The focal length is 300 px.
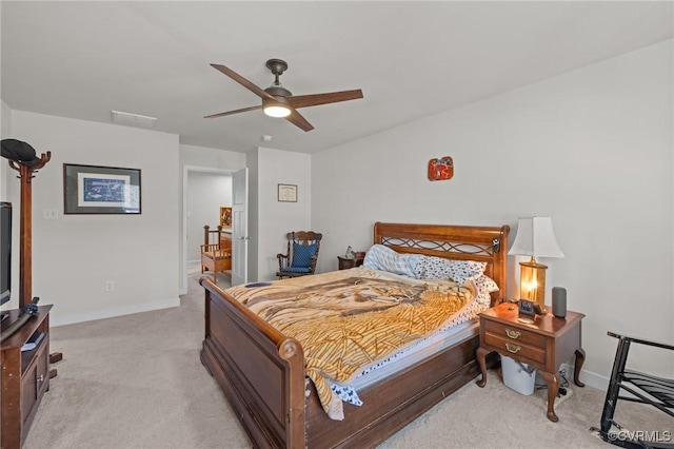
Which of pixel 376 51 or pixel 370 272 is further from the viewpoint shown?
pixel 370 272

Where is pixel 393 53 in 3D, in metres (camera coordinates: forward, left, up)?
(2.16, -0.41, 1.24)

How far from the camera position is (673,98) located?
6.68 feet

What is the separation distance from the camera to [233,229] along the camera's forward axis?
537cm

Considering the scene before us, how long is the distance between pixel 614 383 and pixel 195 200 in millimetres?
8535

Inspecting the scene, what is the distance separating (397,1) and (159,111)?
9.40 ft

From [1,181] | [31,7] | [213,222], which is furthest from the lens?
[213,222]

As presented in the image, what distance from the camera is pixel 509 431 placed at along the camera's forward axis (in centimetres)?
188

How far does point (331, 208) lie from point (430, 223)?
2034 millimetres

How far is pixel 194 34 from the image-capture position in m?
1.94

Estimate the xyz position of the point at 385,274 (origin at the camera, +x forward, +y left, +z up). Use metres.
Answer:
(3.35, -0.55, -0.56)

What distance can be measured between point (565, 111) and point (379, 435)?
9.35ft

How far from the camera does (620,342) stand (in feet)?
5.96

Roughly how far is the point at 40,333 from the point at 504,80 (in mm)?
4215

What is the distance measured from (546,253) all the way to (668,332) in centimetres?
90

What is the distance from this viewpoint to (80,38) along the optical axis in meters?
2.00

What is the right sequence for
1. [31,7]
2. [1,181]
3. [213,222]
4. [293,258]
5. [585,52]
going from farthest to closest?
[213,222]
[293,258]
[1,181]
[585,52]
[31,7]

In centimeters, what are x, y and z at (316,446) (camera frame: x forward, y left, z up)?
(150, 10, -112)

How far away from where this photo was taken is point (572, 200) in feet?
8.08

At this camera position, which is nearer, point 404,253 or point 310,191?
point 404,253

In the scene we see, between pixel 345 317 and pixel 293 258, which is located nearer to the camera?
pixel 345 317

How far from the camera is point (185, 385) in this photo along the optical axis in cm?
238

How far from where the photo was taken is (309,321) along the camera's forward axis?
1.91 metres
